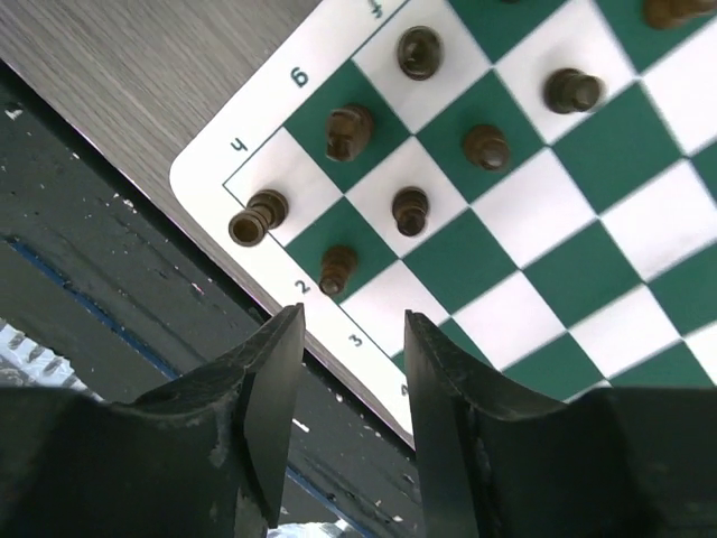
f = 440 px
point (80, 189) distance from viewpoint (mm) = 194
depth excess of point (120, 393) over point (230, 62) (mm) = 69
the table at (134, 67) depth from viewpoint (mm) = 171
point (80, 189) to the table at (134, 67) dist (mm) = 61
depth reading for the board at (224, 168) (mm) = 183
